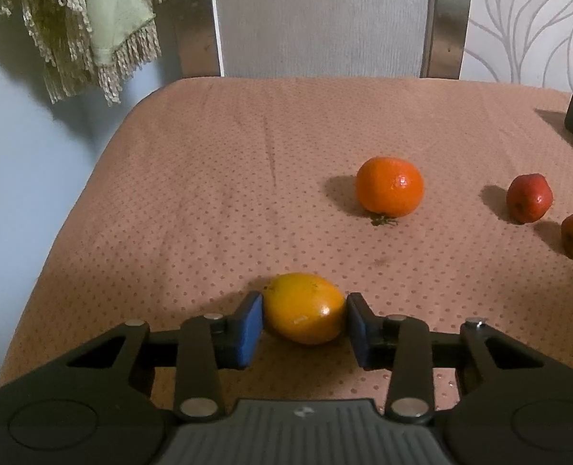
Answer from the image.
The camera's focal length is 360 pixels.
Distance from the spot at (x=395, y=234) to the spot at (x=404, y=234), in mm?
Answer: 5
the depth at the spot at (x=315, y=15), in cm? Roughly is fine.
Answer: 39
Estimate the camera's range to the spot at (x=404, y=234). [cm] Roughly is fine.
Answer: 21
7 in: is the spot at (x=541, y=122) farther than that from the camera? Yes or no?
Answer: Yes
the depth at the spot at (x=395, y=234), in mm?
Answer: 210
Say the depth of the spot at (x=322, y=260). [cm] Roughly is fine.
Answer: 20
